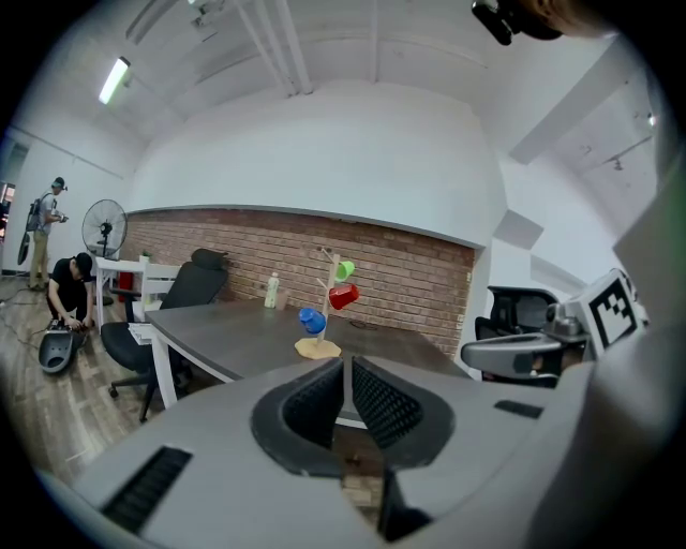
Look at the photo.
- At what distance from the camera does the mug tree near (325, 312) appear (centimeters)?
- 53.5 cm
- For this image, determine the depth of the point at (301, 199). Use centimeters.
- 103.0 cm
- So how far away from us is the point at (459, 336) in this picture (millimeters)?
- 1009 mm
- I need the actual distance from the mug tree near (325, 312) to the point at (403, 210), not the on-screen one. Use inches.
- 32.2 in
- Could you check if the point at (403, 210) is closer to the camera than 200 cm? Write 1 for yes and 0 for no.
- 1
